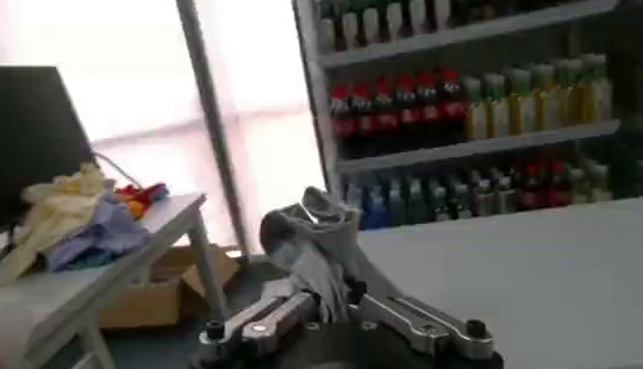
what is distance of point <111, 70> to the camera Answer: ~202 cm
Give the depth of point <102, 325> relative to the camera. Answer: ~183 cm
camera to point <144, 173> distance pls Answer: ~216 cm
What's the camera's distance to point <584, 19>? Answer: ~140 cm
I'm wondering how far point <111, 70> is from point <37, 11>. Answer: ~47 cm
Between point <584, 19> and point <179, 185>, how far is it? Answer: ~196 cm
